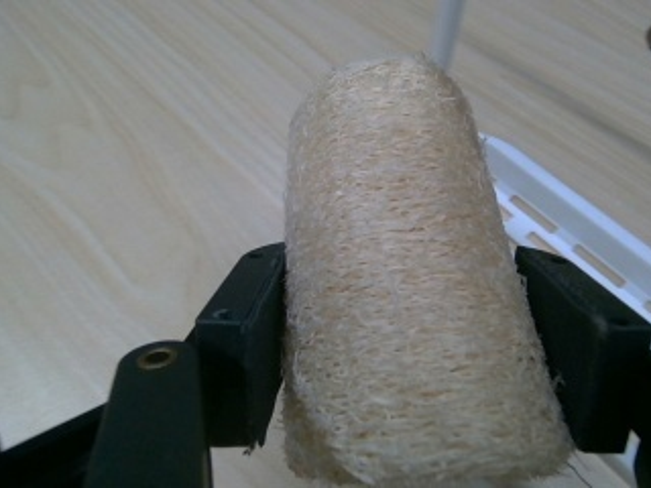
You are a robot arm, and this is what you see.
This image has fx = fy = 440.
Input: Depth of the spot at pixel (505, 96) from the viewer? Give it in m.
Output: 0.210 metres, roughly.
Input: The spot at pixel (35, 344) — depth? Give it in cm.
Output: Roughly 16.1 centimetres.
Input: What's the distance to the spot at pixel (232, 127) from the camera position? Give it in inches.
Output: It's 8.1 inches away.
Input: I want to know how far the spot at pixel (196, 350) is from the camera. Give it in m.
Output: It's roughly 0.069 metres from the lens.
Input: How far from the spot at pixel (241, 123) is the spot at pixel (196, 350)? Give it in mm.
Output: They're about 157 millimetres apart.
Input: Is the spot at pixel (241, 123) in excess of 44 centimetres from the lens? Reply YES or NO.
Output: NO
